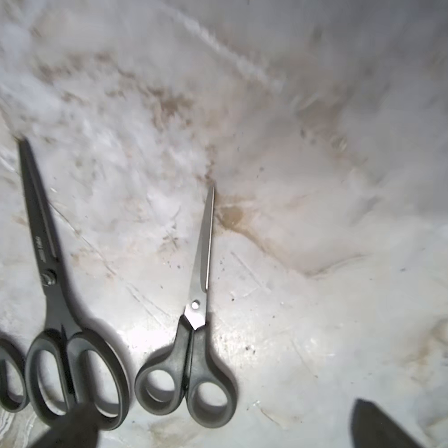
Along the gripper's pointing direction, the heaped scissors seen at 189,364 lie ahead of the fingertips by 0.072 metres.
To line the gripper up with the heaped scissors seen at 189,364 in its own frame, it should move 0.024 metres to the left and 0.055 metres down.
